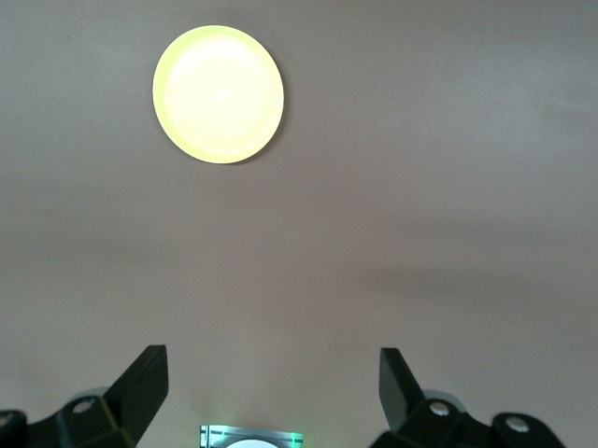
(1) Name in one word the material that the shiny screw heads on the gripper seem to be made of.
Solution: Metal
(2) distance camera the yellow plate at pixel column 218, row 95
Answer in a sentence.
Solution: The distance between the lens and the yellow plate at pixel column 218, row 95 is 52.0 centimeters.
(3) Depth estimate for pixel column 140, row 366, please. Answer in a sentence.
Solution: The distance from the camera to pixel column 140, row 366 is 13.0 centimeters.
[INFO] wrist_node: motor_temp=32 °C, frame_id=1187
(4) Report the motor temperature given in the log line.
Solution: 32 °C
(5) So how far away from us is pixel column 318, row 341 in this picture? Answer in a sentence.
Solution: The camera is separated from pixel column 318, row 341 by 61.9 centimeters.
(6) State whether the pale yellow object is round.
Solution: Yes, the pale yellow object is round.
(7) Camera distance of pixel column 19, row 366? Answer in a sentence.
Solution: The picture puts pixel column 19, row 366 at a depth of 64.6 centimeters.
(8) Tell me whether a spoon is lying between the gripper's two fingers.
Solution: No, there is no spoon between the fingers.
